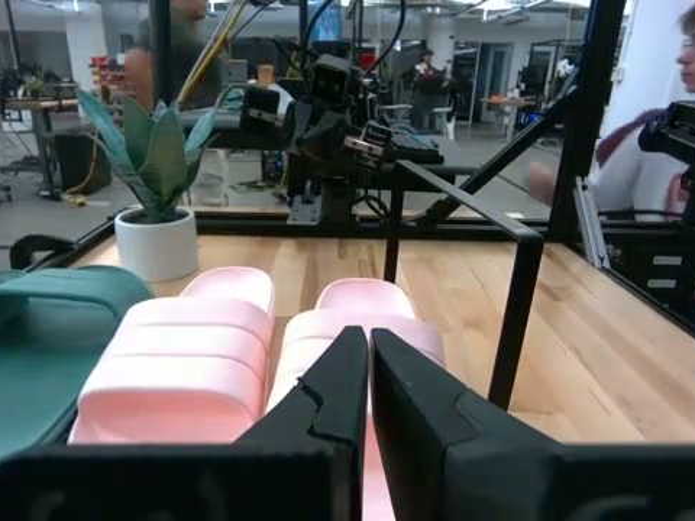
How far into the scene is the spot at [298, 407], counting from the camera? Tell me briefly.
The camera is separated from the spot at [298, 407] by 0.067 m.

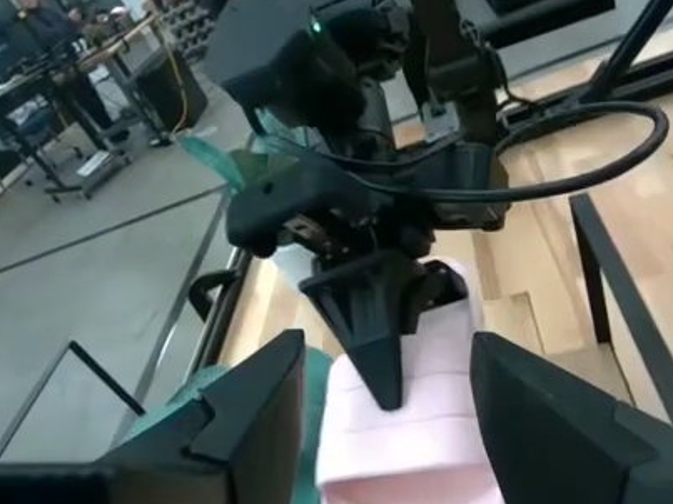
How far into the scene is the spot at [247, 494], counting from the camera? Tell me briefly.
The camera is separated from the spot at [247, 494] by 0.064 m.

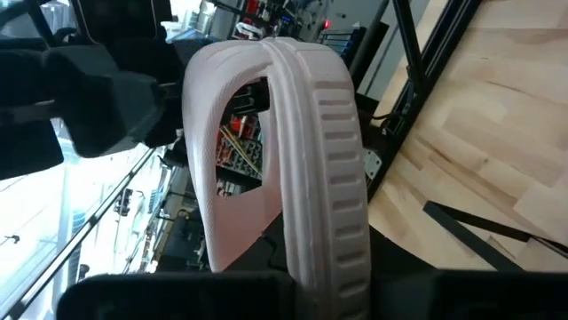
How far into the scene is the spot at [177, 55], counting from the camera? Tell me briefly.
The camera is separated from the spot at [177, 55] by 0.191 m.

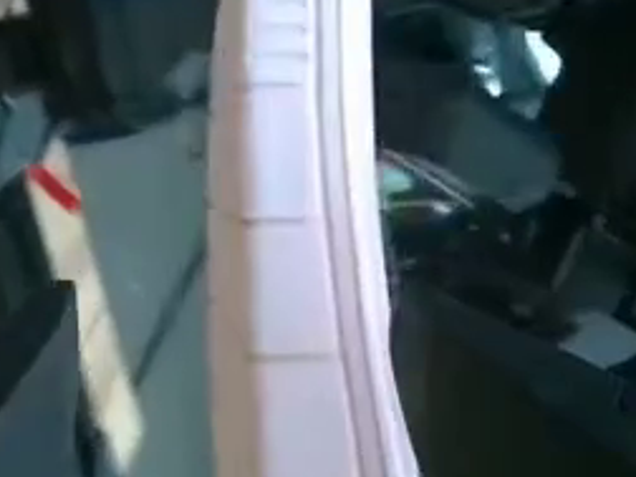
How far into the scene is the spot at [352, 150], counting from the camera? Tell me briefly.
The camera is separated from the spot at [352, 150] by 0.162 m.

